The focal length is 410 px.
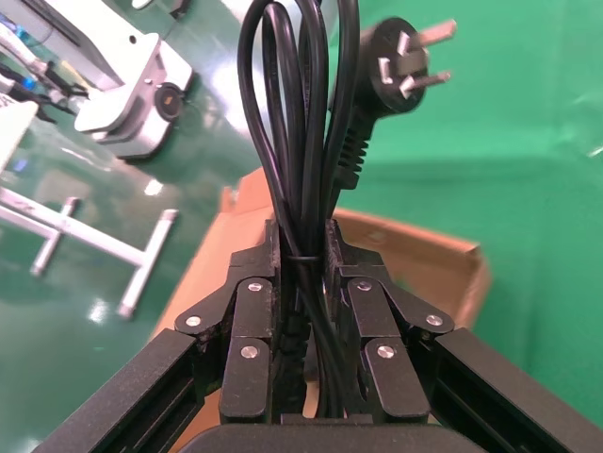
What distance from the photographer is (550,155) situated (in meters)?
0.321

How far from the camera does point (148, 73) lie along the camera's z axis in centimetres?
209.7

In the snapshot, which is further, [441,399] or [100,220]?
[100,220]

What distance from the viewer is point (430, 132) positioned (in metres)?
0.383

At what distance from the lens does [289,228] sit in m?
0.152

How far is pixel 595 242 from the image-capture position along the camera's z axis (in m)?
0.283

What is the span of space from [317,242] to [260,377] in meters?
0.072

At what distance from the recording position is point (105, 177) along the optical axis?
7.632 ft

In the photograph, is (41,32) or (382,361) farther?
(41,32)

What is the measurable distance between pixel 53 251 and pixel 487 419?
257.8 cm

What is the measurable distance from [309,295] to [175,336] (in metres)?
0.061

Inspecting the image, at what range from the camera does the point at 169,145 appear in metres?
2.127

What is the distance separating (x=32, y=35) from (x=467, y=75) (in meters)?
2.060

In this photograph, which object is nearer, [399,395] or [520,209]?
[399,395]

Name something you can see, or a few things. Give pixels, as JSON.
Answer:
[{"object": "plug", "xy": [400, 67]}, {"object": "looped black power cord", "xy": [302, 122]}]

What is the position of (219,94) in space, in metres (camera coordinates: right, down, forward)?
(-0.436, -0.690, 2.136)

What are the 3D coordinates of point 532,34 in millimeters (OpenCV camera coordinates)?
(202, -168, 371)

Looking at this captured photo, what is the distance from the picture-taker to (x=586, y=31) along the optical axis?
346mm
